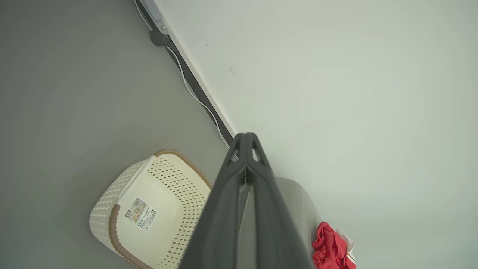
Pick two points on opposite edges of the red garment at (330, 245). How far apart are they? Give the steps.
Actual size: about 10.1 cm
Edge pixels: (312, 245), (346, 245)
Apparent size = 346 - 312 = 34 px
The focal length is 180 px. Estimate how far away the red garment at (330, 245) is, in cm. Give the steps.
Depth = focal length * actual size / apparent size = 180 * 10.1 / 34 = 53.5 cm
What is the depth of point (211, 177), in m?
0.685
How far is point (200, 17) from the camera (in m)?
0.540
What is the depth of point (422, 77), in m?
0.490
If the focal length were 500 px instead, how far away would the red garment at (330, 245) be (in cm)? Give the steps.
Depth = focal length * actual size / apparent size = 500 * 10.1 / 34 = 148.5 cm
